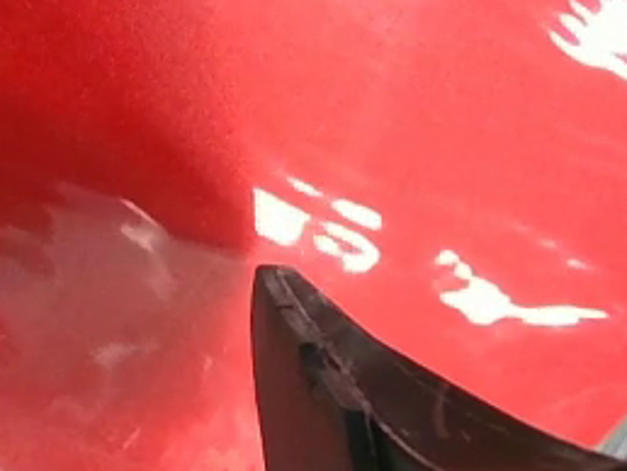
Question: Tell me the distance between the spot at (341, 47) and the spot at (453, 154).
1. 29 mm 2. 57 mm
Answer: 1

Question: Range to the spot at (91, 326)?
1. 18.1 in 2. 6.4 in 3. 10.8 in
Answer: 2

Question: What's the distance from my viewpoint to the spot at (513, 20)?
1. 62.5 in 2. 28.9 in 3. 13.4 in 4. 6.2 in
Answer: 4

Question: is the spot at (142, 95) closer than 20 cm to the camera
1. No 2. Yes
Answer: 2

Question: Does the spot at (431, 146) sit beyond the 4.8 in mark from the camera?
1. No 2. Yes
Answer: 2

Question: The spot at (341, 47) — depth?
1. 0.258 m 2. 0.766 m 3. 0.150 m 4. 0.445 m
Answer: 3

